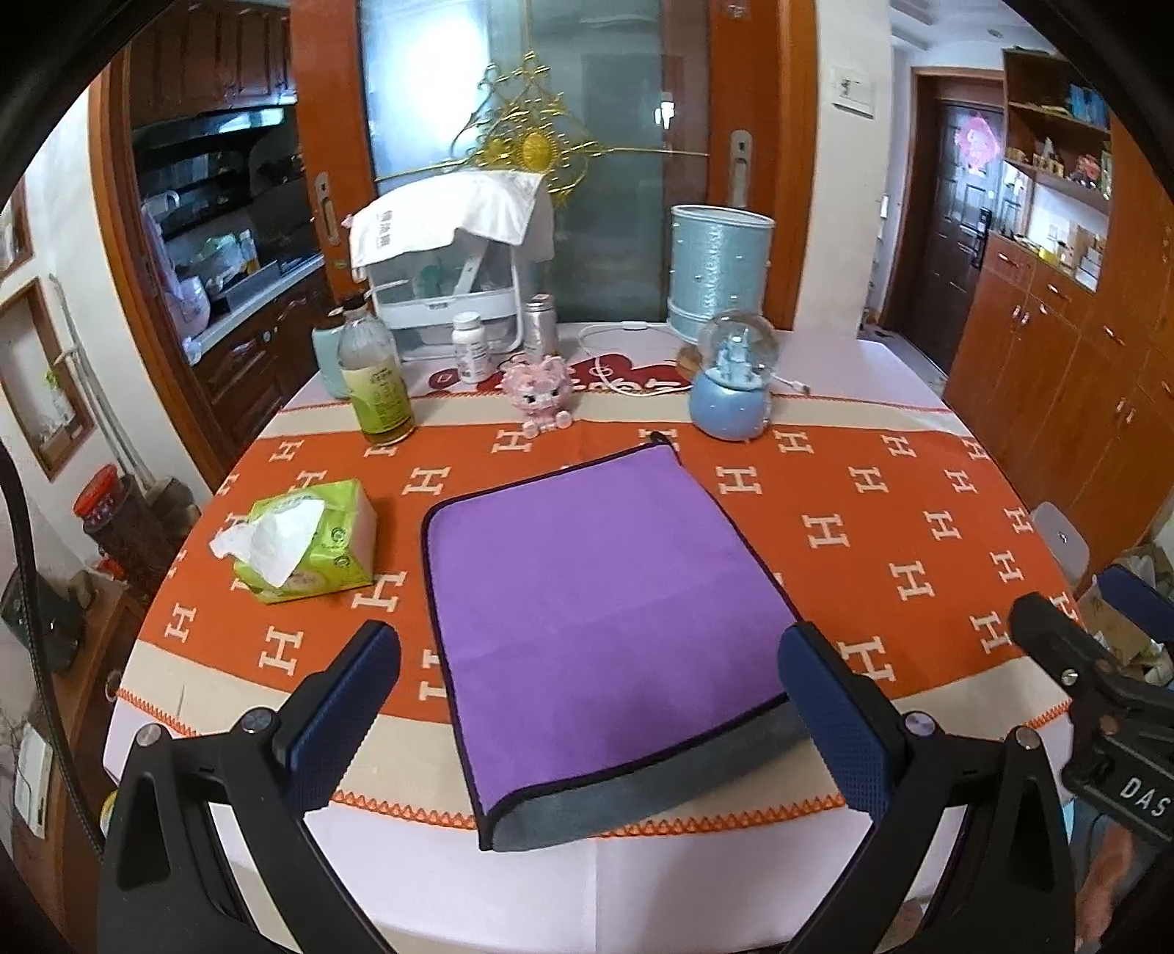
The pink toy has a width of 7.6 cm.
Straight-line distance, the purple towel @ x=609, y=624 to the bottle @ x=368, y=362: 38.8 cm.
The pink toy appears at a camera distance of 51.2 cm.
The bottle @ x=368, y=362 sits 46.3 cm from the camera.
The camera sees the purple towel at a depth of 35.4 cm.
